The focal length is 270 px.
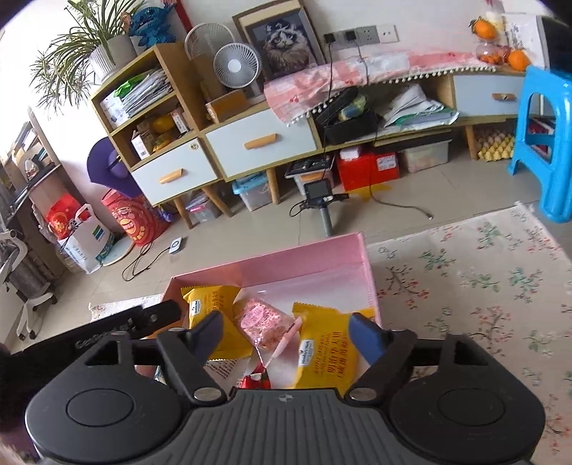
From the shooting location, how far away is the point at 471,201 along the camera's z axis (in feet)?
2.399

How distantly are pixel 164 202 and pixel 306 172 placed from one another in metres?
0.628

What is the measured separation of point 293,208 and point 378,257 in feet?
2.506

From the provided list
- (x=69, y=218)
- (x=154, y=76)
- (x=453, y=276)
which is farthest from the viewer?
(x=69, y=218)

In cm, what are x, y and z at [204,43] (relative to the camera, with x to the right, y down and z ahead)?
(-33.4, -84.3, 78.1)

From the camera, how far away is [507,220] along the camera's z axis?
25.3cm

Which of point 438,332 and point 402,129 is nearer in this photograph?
point 438,332

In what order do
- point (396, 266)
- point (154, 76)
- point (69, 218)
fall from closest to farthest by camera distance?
point (396, 266) < point (154, 76) < point (69, 218)

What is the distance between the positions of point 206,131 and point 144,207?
1.967 ft

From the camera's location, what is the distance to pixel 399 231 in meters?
0.766

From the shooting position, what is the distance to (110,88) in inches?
28.80

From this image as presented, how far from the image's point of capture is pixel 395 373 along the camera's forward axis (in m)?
0.064

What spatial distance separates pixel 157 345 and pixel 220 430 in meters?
0.048

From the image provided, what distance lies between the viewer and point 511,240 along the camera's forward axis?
0.234 meters

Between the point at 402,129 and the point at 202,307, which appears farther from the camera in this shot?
the point at 402,129

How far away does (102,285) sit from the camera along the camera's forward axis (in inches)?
47.71

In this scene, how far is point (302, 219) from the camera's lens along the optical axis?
964 mm

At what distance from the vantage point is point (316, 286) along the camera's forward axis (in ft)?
0.966

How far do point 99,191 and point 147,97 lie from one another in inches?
35.76

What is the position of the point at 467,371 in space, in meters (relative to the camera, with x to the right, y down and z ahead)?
(0.050, 0.033, 0.056)

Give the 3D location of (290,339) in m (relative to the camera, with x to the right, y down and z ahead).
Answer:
(0.002, 0.072, 0.211)

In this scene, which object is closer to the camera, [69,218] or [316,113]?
[316,113]

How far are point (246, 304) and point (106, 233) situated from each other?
1.610 m
